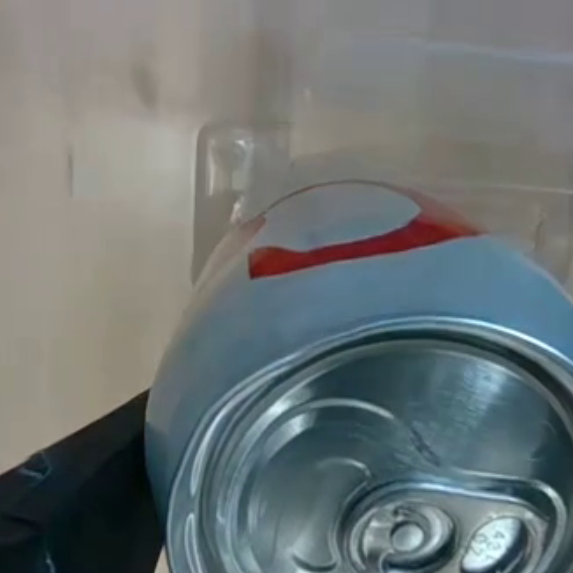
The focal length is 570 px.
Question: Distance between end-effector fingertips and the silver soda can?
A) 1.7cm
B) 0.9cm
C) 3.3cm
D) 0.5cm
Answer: C

